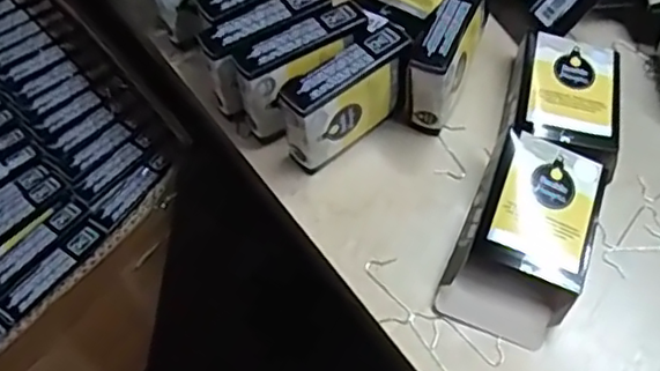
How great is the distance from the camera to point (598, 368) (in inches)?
12.86

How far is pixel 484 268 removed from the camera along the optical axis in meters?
0.345

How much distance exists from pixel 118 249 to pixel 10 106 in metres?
0.152

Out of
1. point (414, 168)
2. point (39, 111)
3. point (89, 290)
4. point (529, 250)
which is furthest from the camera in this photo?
point (39, 111)

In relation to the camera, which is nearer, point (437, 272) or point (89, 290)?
point (437, 272)

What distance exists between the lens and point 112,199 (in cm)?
44.4

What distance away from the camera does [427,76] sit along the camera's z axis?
0.360 metres

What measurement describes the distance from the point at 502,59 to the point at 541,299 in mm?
155

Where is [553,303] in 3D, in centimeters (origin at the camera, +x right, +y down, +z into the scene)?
(10.8, 5.7, 33.8)

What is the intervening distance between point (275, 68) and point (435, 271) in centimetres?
12.9

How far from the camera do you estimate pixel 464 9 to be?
1.213ft

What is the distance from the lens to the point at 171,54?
429mm

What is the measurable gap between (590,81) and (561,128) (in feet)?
0.123

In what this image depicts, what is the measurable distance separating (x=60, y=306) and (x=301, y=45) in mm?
204

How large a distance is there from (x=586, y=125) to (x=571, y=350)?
0.119 m

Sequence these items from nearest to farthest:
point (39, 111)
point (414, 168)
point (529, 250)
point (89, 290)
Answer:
point (529, 250)
point (414, 168)
point (89, 290)
point (39, 111)

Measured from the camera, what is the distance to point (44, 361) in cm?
43.6

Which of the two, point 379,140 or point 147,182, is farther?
point 147,182

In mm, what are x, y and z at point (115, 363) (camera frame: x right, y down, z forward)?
(-151, 125, 509)

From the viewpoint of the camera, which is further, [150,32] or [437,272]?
[150,32]

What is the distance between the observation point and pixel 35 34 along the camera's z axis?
0.538 m

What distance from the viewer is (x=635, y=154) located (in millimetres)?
384

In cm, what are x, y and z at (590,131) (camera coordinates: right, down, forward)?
(13.8, -2.9, 37.0)
